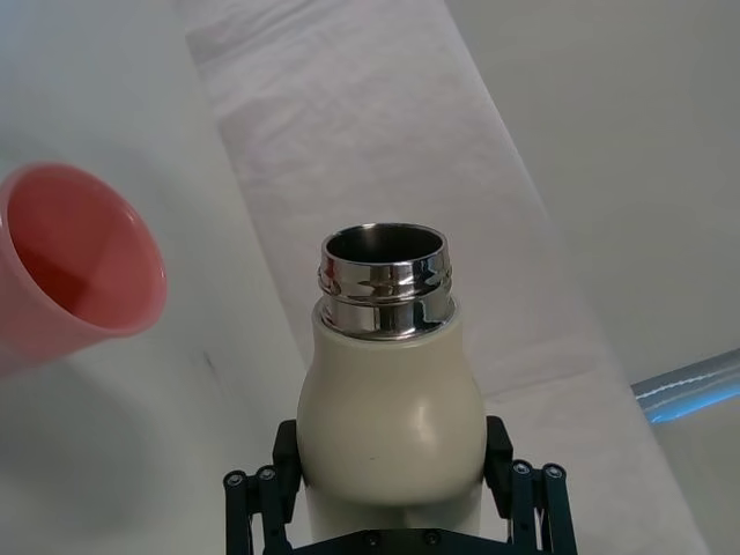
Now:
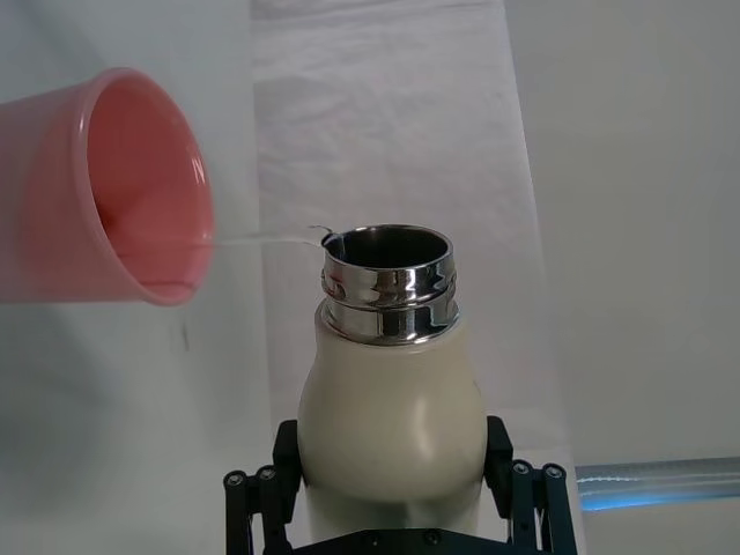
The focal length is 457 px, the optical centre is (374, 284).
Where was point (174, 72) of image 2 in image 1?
[129, 139]
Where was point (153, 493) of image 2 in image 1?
[213, 500]
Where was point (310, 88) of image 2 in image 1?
[269, 106]
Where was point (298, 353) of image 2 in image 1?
hidden
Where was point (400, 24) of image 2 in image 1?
[331, 17]
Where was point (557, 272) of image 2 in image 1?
[568, 198]
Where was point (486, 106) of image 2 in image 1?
[434, 65]
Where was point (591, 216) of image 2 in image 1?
[585, 132]
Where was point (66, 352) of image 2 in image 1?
[96, 400]
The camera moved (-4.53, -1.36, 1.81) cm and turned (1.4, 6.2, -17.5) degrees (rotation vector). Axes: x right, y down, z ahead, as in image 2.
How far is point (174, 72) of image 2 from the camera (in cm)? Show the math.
In image 1: (129, 139)
Lens distortion: small
With the camera's turn undone = (129, 139) rotated by (-1.4, -6.2, 17.5) degrees = (123, 65)
Parallax in x = 123 − 174 = -51 px
Pixels from centre = 123 − 374 = -251 px
Depth = (focal length × move right − pixels from centre × move ahead) ÷ parallax = (457 × (-4.53) − (-251) × 1.81) ÷ (-51) = (-2070.21 − (-454.31)) ÷ (-51) = -1615.9 ÷ (-51) = 31.7 cm
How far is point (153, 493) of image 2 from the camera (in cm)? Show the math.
In image 1: (213, 500)
Lens distortion: small
With the camera's turn undone = (213, 500) rotated by (-1.4, -6.2, 17.5) degrees = (89, 455)
Parallax in x = 89 − 153 = -64 px
Pixels from centre = 89 − 374 = -285 px
Depth = (focal length × move right − pixels from centre × move ahead) ÷ parallax = (457 × (-4.53) − (-285) × 1.81) ÷ (-64) = (-2070.21 − (-515.85)) ÷ (-64) = -1554.36 ÷ (-64) = 24.3 cm
